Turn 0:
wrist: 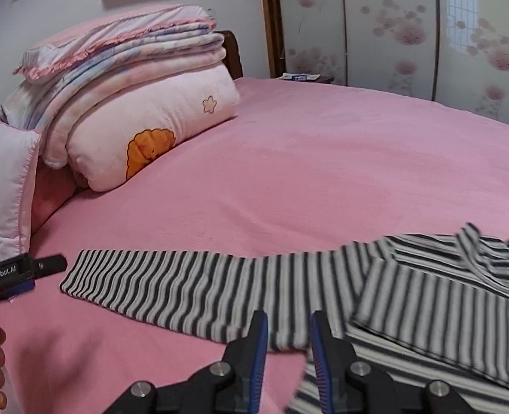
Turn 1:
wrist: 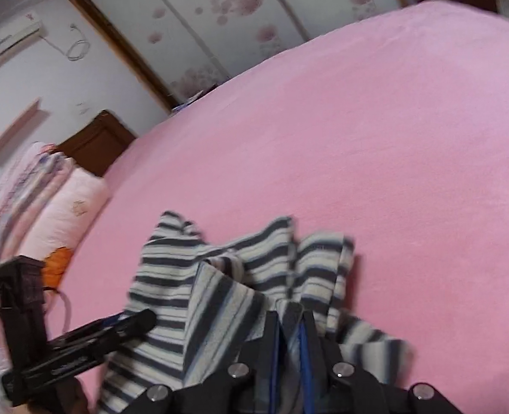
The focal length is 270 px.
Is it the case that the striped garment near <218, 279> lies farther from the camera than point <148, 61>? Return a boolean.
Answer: false
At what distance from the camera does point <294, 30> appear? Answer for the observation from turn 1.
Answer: 1443 mm
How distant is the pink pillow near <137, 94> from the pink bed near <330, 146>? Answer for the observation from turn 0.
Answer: 518 mm
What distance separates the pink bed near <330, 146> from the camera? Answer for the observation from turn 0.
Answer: 617 mm
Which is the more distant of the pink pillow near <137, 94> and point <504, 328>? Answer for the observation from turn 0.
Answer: the pink pillow near <137, 94>
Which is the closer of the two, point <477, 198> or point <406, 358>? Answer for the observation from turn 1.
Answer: point <406, 358>
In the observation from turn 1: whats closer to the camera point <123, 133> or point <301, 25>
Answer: point <301, 25>
